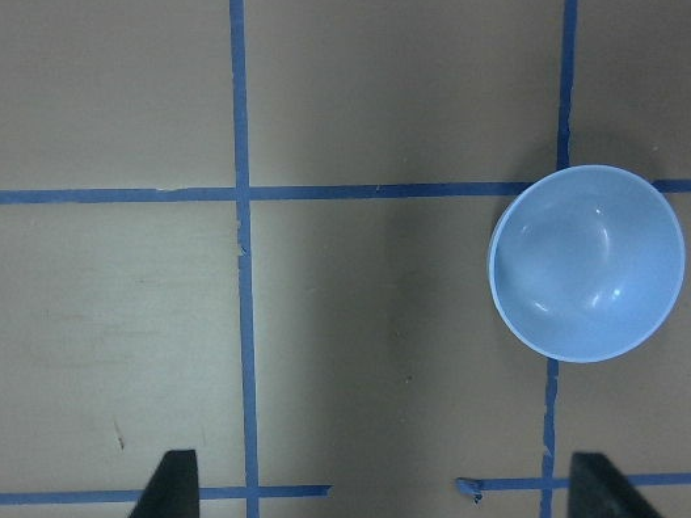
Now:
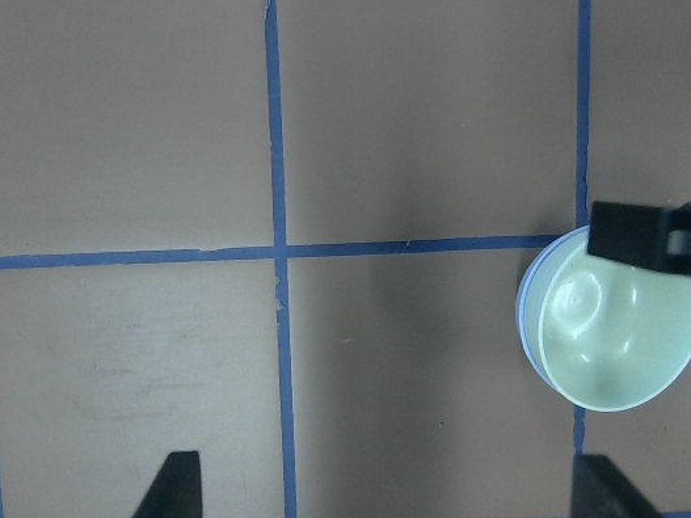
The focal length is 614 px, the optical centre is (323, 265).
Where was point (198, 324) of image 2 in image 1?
[155, 268]
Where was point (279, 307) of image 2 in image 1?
[241, 253]
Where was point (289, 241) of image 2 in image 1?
[251, 183]
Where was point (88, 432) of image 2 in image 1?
[40, 379]
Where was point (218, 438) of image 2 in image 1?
[176, 389]
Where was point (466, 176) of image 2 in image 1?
[441, 116]
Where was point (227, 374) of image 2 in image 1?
[186, 322]
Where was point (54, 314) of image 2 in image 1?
[3, 254]
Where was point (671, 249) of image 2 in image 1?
moved
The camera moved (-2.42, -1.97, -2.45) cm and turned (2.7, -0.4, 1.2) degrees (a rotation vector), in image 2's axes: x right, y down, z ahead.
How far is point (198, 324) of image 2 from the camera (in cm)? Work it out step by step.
Same point in image 1: (155, 268)
Lens distortion: small
Corrected for the turn = (155, 268) rotated by (-2.7, 0.4, -1.2) degrees = (160, 300)
Shift in x = 160 - 198 = -38 px
Pixels from centre = 160 - 323 = -163 px
Depth = (focal length * move right - pixels from centre * move ahead) / shift = (614 * (-2.42) - (-163) * (-2.45)) / (-38) = (-1485.88 - 399.35) / (-38) = -1885.23 / (-38) = 49.6 cm
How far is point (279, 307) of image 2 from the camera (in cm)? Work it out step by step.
Same point in image 1: (241, 253)
Lens distortion: small
Corrected for the turn = (241, 253) rotated by (-2.7, 0.4, -1.2) degrees = (245, 284)
Shift in x = 245 - 279 = -34 px
Pixels from centre = 245 - 323 = -78 px
Depth = (focal length * move right - pixels from centre * move ahead) / shift = (614 * (-2.42) - (-78) * (-2.45)) / (-34) = (-1485.88 - 191.1) / (-34) = -1676.98 / (-34) = 49.3 cm
